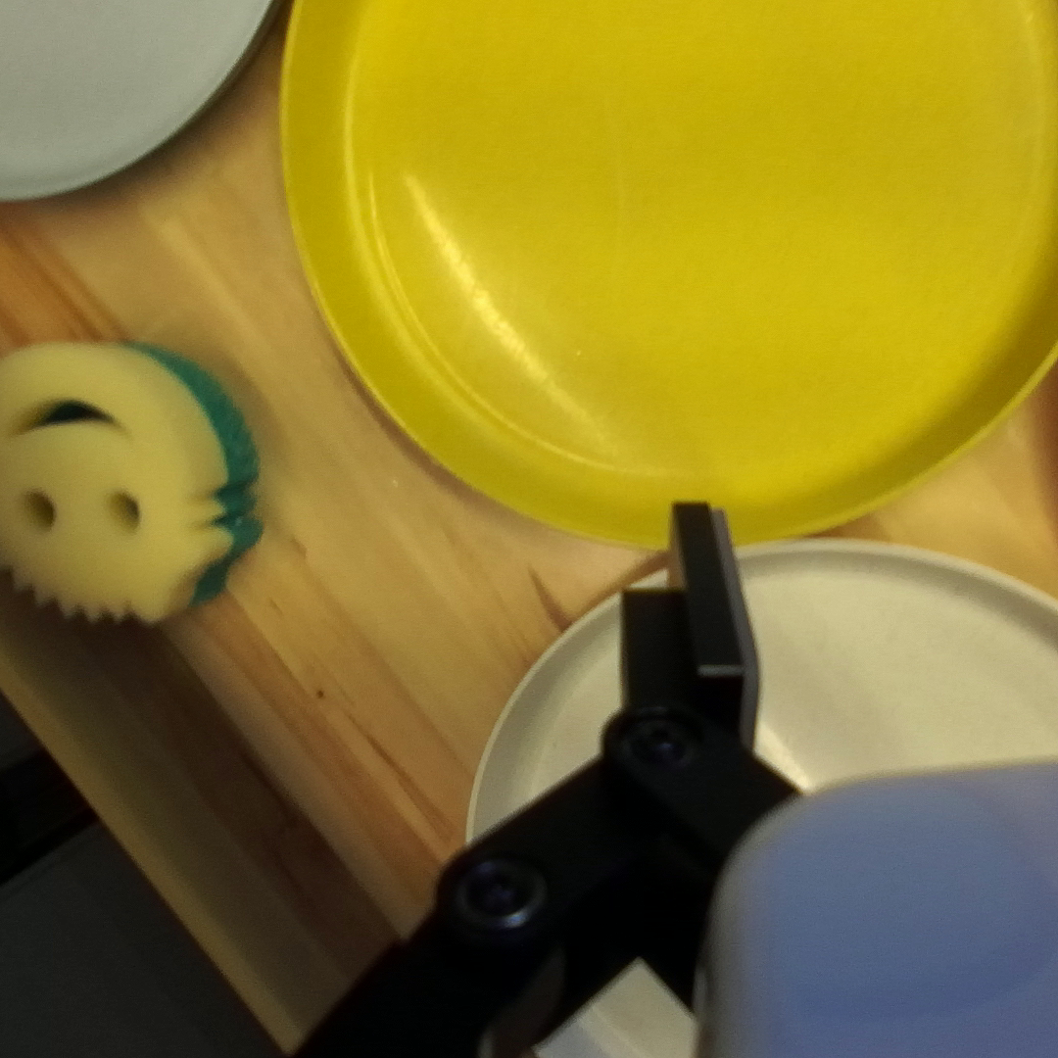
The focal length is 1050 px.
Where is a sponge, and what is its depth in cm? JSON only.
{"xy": [103, 450], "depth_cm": 35.5}
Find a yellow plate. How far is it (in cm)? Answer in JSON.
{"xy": [710, 229], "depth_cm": 32.7}
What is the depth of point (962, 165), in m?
0.306
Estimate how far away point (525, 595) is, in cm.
37.1
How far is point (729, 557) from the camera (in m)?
0.129
